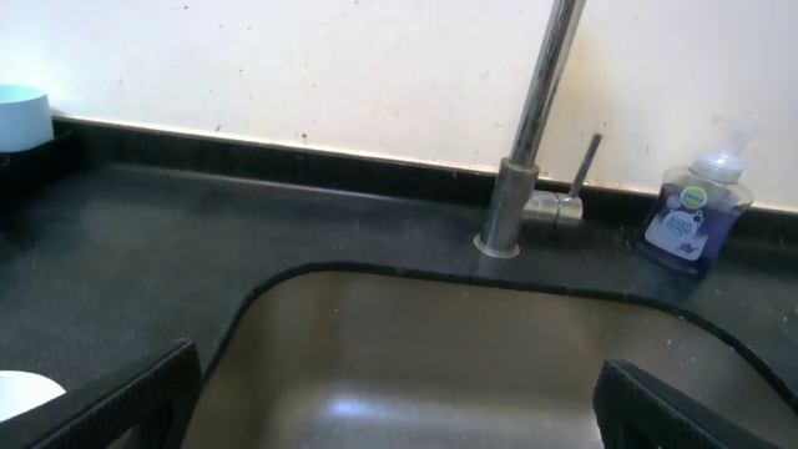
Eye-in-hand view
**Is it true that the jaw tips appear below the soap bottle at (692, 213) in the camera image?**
Yes.

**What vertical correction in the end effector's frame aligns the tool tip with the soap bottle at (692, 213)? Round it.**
The up/down offset of the soap bottle at (692, 213) from the tool axis, in the gripper's frame, is 10 cm down.

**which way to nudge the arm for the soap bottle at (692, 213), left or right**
From the hand's current position, the soap bottle at (692, 213) is to the right.

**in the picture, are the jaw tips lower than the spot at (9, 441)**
No.

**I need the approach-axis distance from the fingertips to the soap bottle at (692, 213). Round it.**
The along-axis distance from the fingertips to the soap bottle at (692, 213) works out to 30 cm.

